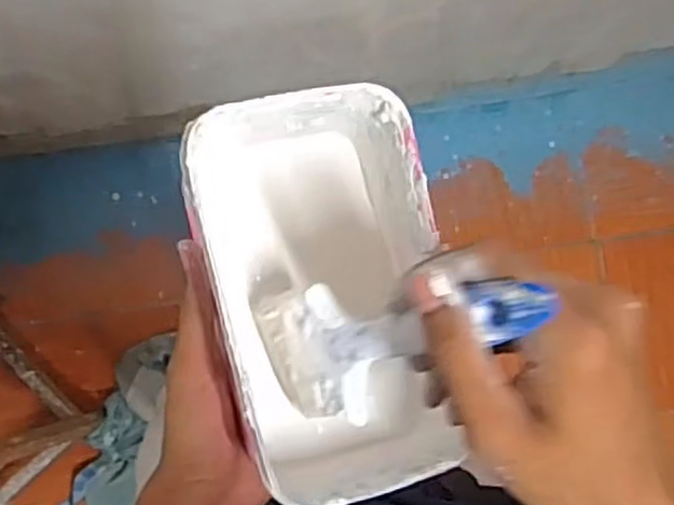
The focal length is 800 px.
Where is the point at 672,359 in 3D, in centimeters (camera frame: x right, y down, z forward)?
(64.2, 20.6, 151.9)

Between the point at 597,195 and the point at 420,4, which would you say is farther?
the point at 597,195

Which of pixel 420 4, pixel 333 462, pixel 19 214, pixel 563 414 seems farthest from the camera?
pixel 19 214

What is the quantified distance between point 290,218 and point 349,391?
11.4 cm

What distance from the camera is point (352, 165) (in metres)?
0.437

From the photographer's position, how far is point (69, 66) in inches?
44.03

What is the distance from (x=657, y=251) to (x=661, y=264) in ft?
0.086

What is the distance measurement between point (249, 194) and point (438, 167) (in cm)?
118.9

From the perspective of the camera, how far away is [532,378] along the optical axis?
0.280 m

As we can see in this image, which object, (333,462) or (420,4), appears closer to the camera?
(333,462)

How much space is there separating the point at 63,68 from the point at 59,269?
1.641 feet

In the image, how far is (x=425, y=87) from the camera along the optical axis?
144.2 cm

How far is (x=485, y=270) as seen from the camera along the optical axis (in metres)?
0.287

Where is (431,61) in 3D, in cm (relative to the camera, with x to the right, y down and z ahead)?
(15.3, -30.4, 131.0)

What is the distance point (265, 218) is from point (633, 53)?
1237 mm

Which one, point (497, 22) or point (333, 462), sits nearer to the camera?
point (333, 462)

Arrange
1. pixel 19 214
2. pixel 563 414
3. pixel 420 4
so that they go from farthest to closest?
1. pixel 19 214
2. pixel 420 4
3. pixel 563 414

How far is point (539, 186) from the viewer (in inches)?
61.01

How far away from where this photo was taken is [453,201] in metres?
1.577

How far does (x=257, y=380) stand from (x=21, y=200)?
1.185m

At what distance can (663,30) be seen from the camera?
1382 millimetres

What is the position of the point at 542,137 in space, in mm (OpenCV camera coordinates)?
(393, -217, 1544)

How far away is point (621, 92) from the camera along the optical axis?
1518 mm
